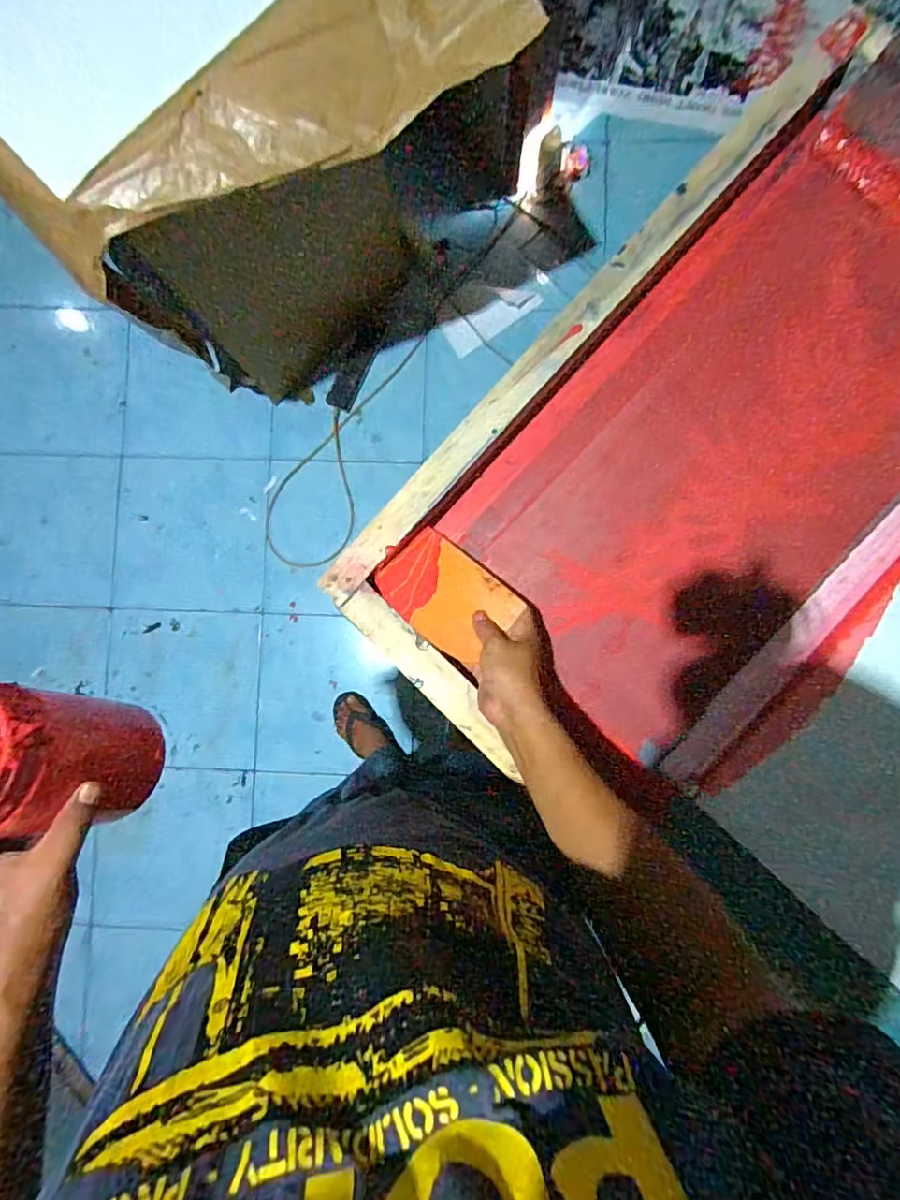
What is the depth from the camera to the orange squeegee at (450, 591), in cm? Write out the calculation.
Edge pixels: (406, 547), (508, 631)
Physical size across the view ≈ 13.7 cm
Size in pixels = √((508 - 406)² + (631 - 547)²) = 132 px
Focal length ≈ 530 px
Depth = focal length × physical size / size in pixels = 530 × 13.7 / 132 = 55.0 cm
